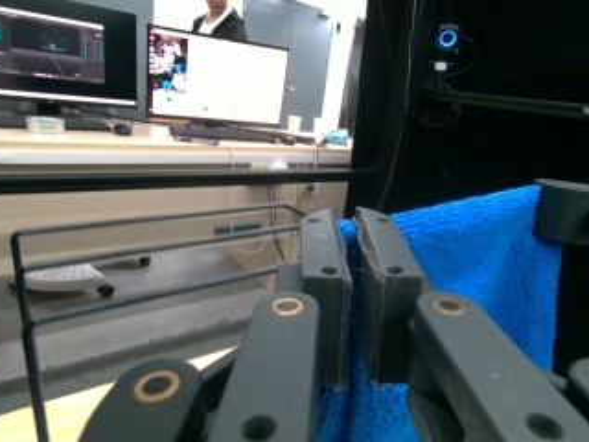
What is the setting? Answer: An office or lab workspace
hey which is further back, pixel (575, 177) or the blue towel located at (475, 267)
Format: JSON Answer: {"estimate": "pixel (575, 177)"}
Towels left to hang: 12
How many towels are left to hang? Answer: 12 towels
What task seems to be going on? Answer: The gripper seems to be handling a piece of cloth by a rack.
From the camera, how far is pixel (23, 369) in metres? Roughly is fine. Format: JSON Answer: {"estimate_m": 1.3}
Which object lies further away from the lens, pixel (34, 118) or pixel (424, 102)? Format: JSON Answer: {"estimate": "pixel (424, 102)"}
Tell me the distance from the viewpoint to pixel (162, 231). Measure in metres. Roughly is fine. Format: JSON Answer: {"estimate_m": 1.5}
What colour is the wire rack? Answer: The wire rack is black.
